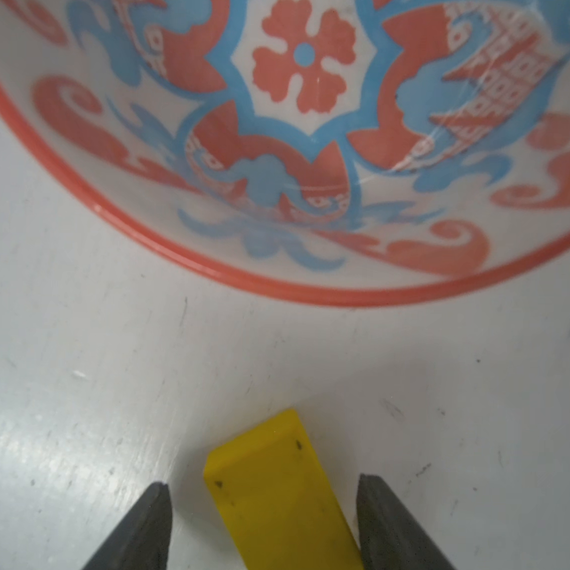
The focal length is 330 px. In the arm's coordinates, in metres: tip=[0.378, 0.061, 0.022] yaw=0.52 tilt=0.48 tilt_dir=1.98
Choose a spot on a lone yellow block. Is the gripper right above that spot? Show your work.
Lone yellow block: pixel (284, 505)
Where the gripper would land: (257, 498)
Gap right in the picture ≈ 0.005 m
Gap up in the picture ≈ 0.001 m
Picture right, in the arm's axes = (cos(yaw), sin(yaw)) = (cos(0.52), sin(0.52)) = (0.868, 0.497)
Picture up, in the arm's axes = (-sin(yaw), cos(yaw)) = (-0.497, 0.868)
Move = gap right × picture right + gap up × picture up = 0.005 × (0.868, 0.497) + 0.001 × (-0.497, 0.868) = (0.004, 0.003) m
Target = tip + move = (0.378, 0.061) + (0.004, 0.003) = (0.382, 0.064) m
Length of the move = √(0.004² + 0.003²) = 0.005 m
Lined up (within 0.02 m)? 0.005 < 0.02, so yes
